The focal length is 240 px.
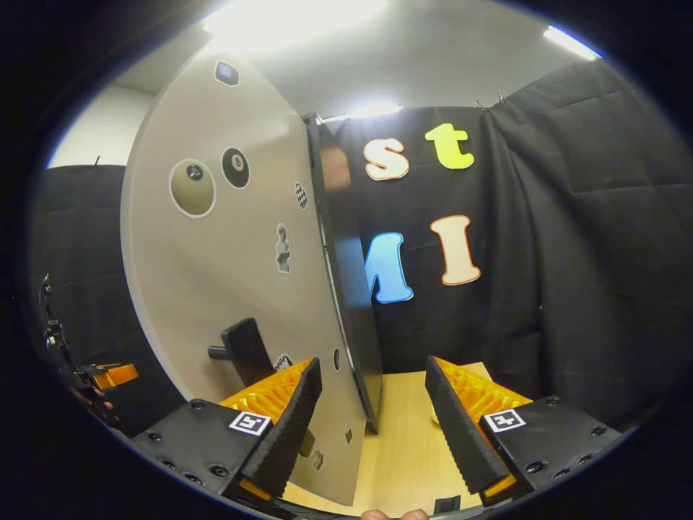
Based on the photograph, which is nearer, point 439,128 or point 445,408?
point 445,408

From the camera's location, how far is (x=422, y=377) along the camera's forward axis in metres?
0.76

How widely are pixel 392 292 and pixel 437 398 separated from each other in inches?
29.62

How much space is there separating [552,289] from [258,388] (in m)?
0.87

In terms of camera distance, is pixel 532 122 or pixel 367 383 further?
pixel 532 122

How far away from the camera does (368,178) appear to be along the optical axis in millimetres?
871

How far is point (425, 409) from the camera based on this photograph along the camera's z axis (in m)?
0.58

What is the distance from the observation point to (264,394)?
0.310 feet

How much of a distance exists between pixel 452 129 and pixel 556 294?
2.962 feet

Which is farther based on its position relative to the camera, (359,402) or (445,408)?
(359,402)

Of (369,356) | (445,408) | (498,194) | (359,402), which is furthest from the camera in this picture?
(498,194)

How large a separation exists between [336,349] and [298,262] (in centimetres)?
19.0

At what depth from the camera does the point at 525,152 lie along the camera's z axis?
0.61 metres

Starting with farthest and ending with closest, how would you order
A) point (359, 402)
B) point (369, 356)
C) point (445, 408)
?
point (369, 356)
point (359, 402)
point (445, 408)

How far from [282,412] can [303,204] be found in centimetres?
32.3

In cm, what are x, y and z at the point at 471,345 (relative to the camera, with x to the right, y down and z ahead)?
(51.3, 40.8, 80.1)

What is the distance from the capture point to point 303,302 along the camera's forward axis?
0.993 feet

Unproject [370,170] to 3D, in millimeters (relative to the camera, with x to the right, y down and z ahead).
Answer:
(91, -412, 872)

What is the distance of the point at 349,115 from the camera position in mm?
891

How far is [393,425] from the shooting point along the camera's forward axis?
0.53 meters

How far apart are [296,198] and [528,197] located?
2.701ft

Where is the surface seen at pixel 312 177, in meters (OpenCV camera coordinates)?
(-0.065, -0.171, 0.395)

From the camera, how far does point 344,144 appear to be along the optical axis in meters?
0.88
